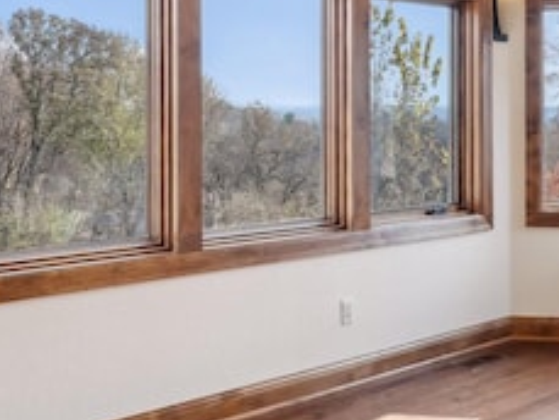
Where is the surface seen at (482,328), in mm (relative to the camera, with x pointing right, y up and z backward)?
(1163, -669, -4918)

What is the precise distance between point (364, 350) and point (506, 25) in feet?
6.75

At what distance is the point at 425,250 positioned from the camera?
4563mm

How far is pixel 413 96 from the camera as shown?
4.57 metres

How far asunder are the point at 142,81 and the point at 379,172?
4.99ft

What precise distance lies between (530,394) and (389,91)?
5.48 feet

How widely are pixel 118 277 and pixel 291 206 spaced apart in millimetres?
1080

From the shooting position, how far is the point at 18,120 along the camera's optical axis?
10.3ft

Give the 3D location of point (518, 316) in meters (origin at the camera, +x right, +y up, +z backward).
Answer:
(1.42, -0.62, -5.10)

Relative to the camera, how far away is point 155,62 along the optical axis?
345 centimetres

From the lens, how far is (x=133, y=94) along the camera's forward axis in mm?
3432

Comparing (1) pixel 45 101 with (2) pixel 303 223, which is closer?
(1) pixel 45 101

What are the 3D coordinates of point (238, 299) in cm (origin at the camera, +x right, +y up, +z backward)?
(-19, -39, -372)

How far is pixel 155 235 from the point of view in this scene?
354 centimetres

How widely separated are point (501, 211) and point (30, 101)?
294 cm

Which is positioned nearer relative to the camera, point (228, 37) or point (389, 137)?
point (228, 37)

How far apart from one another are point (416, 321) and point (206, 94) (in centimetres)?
177

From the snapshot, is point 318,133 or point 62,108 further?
point 318,133

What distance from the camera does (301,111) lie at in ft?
13.3

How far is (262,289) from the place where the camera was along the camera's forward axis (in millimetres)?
3807

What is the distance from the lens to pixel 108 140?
3391 mm
